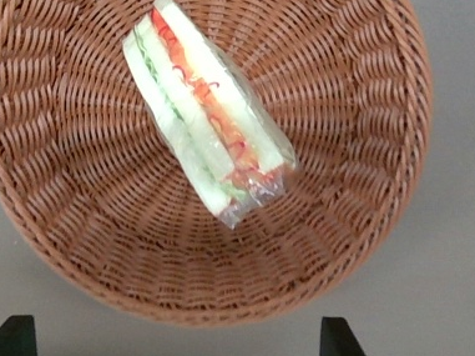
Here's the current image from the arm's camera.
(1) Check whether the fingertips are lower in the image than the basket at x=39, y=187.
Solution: Yes.
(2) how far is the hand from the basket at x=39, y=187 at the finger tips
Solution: Distance is 21 cm.
